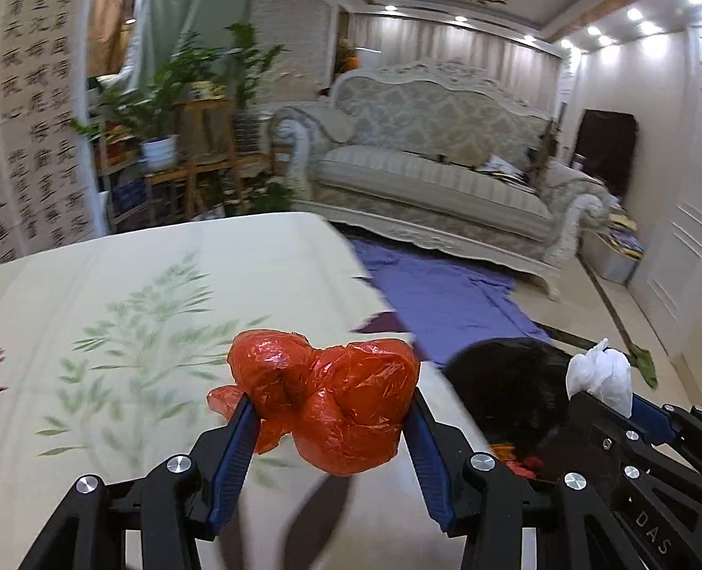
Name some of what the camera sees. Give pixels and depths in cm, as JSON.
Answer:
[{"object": "table", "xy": [110, 301], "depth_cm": 25.7}, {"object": "red bag", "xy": [325, 398], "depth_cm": 10.1}]

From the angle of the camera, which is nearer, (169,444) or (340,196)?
(169,444)

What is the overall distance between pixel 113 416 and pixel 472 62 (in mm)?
6197

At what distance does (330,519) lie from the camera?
13.8 cm

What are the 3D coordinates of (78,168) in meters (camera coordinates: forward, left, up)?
(0.790, 0.910, 0.435)

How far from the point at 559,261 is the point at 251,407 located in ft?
6.01

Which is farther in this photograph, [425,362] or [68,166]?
[68,166]

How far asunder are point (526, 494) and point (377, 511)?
0.358ft

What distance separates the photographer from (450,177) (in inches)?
60.28

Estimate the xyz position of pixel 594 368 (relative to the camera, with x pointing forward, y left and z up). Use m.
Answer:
(0.126, -0.120, -0.037)

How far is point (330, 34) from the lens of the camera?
381.3 centimetres

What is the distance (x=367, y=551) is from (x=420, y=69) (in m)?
2.52

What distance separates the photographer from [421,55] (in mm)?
4589

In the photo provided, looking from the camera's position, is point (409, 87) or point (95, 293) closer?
point (95, 293)

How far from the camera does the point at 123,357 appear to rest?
0.20 meters

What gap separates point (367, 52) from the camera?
454.5 cm

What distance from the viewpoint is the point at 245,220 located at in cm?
42.6

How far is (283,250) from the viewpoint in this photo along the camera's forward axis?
36.3cm
